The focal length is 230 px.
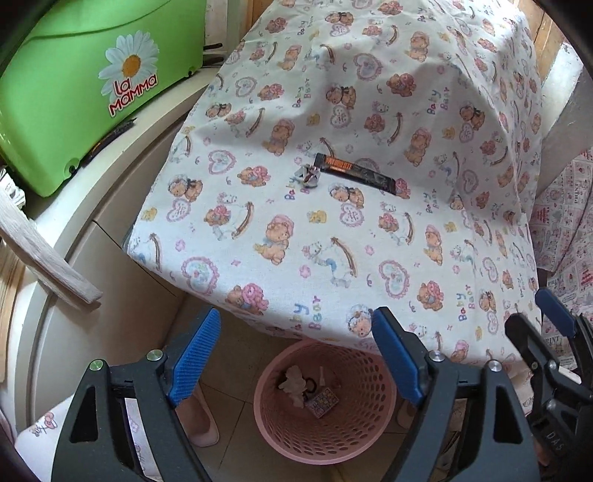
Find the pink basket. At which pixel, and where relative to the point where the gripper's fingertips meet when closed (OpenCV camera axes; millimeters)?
[370,419], offset (144, 290, 193)

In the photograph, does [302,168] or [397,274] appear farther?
[302,168]

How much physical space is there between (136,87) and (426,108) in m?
0.387

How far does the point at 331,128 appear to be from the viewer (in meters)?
0.239

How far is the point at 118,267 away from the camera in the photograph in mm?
264

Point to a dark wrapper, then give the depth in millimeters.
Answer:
(357, 173), 239 millimeters

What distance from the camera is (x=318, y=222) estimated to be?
0.209 meters

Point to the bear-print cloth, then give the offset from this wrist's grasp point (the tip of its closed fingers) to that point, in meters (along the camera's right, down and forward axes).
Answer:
[296,230], offset (0.002, -0.050, 0.071)

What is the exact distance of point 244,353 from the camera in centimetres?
51.8

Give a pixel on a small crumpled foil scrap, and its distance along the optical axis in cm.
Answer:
(308,175), 21.6 cm

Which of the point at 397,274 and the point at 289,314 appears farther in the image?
the point at 397,274

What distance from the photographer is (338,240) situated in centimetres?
20.2

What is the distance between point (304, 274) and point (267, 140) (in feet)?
0.526

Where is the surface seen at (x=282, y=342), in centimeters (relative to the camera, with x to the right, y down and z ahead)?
(-3.1, 24.0, 54.2)

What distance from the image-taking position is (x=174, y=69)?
0.258 metres

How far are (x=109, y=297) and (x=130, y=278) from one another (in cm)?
5.3

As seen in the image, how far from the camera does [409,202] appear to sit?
0.785 feet

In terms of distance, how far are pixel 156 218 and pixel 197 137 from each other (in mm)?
108

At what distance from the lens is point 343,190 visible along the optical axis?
0.763 feet

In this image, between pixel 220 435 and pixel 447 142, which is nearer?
pixel 447 142

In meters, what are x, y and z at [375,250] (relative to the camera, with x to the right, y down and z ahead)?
(0.075, 0.003, 0.201)
